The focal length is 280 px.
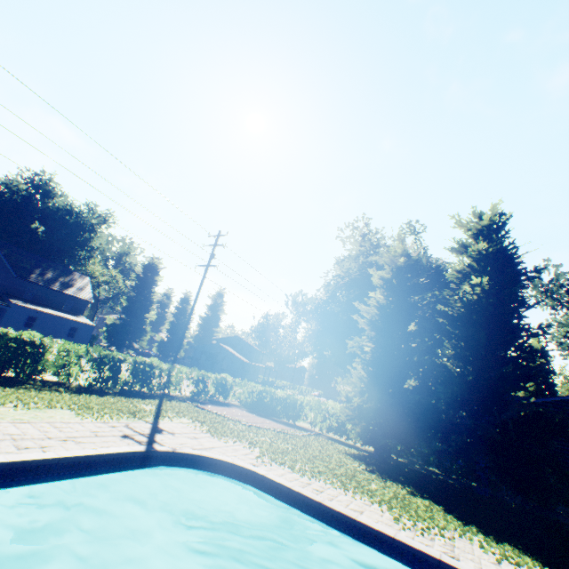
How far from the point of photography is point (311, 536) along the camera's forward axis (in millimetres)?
6645

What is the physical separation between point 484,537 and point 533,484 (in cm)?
548

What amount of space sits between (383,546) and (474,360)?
9840 mm

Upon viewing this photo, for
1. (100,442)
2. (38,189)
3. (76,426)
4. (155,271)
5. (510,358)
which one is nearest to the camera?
(100,442)

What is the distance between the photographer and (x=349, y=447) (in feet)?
50.4

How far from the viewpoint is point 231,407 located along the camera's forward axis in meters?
19.1

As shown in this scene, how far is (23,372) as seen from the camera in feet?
37.0

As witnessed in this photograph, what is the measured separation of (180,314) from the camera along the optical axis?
204 ft

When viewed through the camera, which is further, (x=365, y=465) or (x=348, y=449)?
(x=348, y=449)

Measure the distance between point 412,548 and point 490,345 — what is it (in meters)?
10.3

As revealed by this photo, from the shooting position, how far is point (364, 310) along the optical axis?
1653 centimetres

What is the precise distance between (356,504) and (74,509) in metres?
6.45

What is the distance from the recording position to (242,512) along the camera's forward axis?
24.8ft

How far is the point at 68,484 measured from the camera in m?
5.85

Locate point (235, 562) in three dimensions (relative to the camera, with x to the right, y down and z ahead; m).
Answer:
(-1.25, 7.01, 7.18)

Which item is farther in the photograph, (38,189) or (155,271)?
(38,189)

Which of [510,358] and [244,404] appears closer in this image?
[510,358]

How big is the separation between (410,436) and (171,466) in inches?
393

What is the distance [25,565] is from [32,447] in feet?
6.57

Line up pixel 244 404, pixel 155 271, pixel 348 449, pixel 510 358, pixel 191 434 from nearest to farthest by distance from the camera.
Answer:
pixel 191 434, pixel 510 358, pixel 348 449, pixel 244 404, pixel 155 271

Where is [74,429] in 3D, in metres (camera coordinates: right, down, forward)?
(-5.53, 3.82, 7.48)

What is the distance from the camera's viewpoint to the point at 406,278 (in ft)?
53.9

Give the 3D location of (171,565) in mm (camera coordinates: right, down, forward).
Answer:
(-2886, 7163, 7242)
